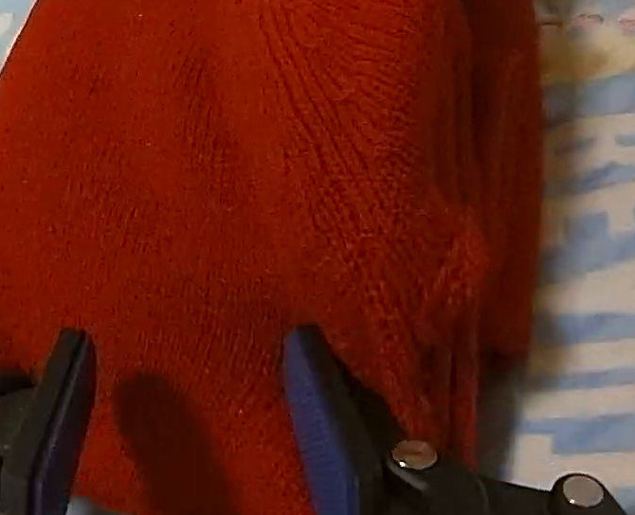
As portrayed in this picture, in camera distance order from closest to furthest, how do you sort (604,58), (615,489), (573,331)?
1. (615,489)
2. (573,331)
3. (604,58)

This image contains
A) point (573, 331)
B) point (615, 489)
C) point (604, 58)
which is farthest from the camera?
point (604, 58)

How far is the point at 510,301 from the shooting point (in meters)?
0.126

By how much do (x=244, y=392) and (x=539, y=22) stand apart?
0.436 ft

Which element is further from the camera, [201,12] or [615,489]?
[201,12]

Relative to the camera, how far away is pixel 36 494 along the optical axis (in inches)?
2.66

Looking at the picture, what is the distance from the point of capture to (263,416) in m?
0.120

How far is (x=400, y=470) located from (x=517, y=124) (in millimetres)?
93

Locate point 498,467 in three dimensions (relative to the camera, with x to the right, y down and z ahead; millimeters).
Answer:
(39, 44, 113)

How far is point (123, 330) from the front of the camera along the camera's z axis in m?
0.135

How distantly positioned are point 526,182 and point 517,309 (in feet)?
0.100

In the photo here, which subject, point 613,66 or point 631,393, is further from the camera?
point 613,66

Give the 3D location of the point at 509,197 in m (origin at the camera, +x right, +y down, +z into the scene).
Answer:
(0.045, -0.013, 0.131)

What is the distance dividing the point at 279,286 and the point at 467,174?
0.047 m

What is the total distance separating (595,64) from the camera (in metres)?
0.143

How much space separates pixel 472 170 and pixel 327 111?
0.114 feet

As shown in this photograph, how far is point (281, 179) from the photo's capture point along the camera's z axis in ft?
0.401

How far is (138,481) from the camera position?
0.130 meters

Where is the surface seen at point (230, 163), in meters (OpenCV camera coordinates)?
(-0.020, -0.022, 0.133)

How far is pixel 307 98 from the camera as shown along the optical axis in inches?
4.87

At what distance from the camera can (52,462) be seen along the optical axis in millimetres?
76

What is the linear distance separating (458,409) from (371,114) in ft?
0.204
